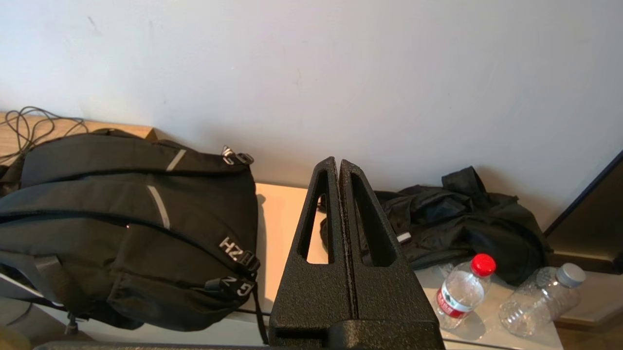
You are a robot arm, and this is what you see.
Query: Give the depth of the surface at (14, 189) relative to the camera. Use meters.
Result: Roughly 0.573 m.
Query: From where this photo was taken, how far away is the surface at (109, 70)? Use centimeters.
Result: Estimated at 71.2 cm.
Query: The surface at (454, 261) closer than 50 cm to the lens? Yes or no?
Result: No.
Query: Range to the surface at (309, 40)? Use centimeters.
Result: Roughly 58.5 cm.
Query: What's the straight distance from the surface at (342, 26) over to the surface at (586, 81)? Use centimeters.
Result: That's roughly 44.3 cm.
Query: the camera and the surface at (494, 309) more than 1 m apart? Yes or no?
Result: No.
